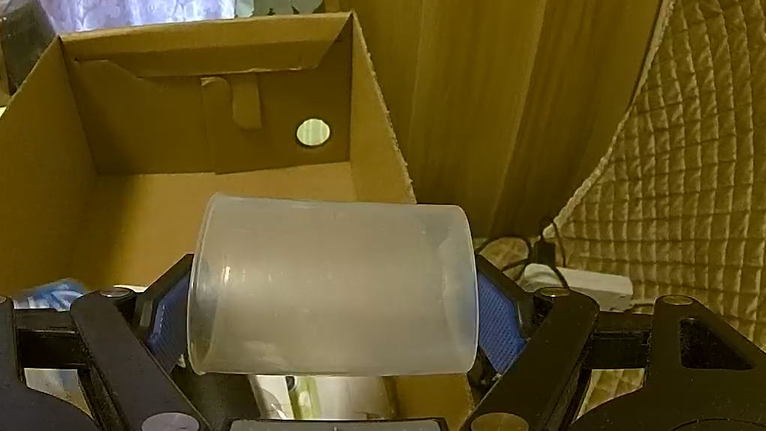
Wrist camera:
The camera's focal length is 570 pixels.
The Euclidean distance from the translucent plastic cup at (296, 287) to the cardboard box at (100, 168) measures 35.0cm.
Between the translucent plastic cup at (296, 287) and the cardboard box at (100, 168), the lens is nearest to the translucent plastic cup.
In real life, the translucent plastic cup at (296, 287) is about 6.3cm long.
